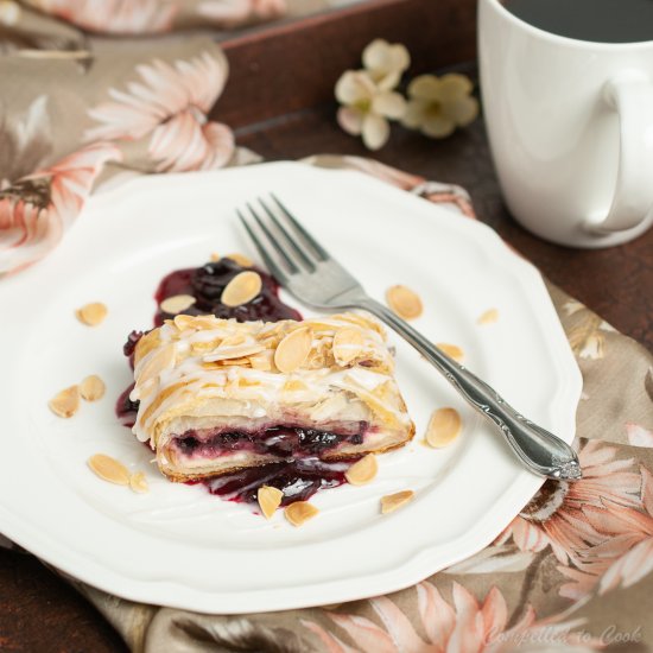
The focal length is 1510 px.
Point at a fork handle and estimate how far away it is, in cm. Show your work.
Pixel: (489, 404)
Opposite edges: (366, 297), (579, 477)
Apparent size = sqrt((579 - 366)^2 + (477 - 297)^2) = 279 px
Real size: about 9.8 cm
Depth = focal length * real size / apparent size = 1510 * 9.8 / 279 = 53.0 cm
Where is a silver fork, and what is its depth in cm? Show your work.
Pixel: (350, 295)
Opposite edges: (236, 209), (578, 477)
Apparent size = sqrt((578 - 236)^2 + (477 - 209)^2) = 434 px
Real size: about 17.2 cm
Depth = focal length * real size / apparent size = 1510 * 17.2 / 434 = 59.8 cm
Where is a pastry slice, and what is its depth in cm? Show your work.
Pixel: (266, 392)
Opposite edges: (131, 397), (397, 387)
Apparent size = sqrt((397 - 131)^2 + (397 - 387)^2) = 266 px
Real size: about 9.4 cm
Depth = focal length * real size / apparent size = 1510 * 9.4 / 266 = 53.4 cm
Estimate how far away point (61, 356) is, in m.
0.58
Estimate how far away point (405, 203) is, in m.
0.63
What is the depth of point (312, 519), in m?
0.53
